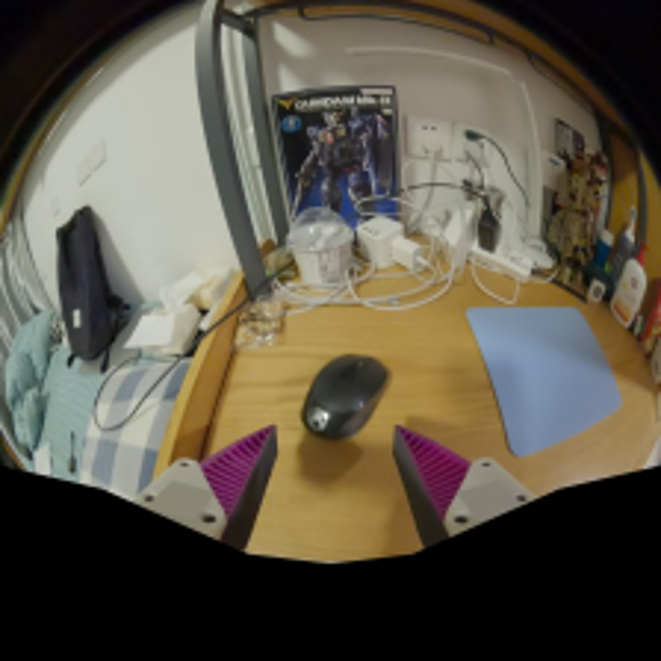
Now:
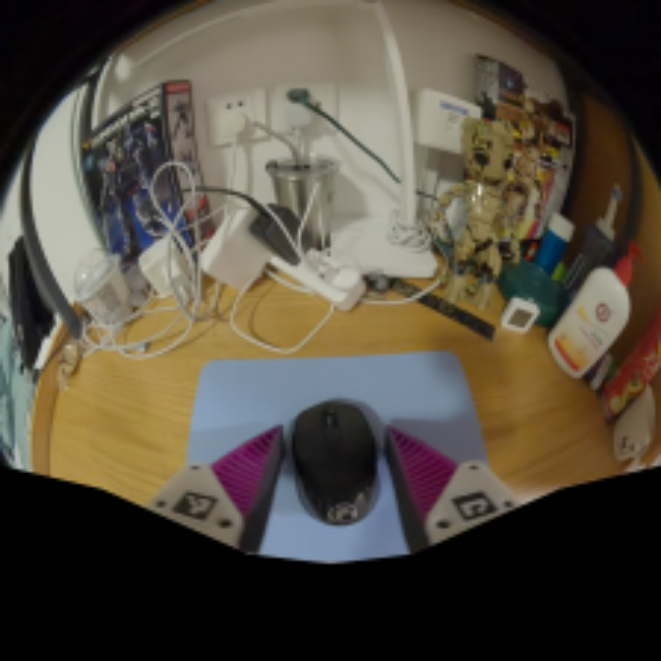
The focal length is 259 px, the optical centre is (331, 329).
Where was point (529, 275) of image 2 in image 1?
[594, 269]
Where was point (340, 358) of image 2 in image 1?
[536, 307]
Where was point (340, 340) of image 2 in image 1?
[531, 299]
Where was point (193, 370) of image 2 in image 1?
[458, 314]
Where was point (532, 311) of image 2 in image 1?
[602, 287]
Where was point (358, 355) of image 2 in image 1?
[542, 306]
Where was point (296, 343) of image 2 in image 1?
[512, 298]
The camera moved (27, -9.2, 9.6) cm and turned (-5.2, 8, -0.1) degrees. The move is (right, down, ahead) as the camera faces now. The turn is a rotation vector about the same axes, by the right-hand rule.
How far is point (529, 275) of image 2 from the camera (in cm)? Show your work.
Same point in image 1: (594, 269)
Lens distortion: too large to triangulate
Estimated depth ≈ 29.6 cm
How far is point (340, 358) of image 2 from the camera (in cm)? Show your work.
Same point in image 1: (536, 307)
Lens distortion: too large to triangulate
Estimated depth ≈ 24.9 cm
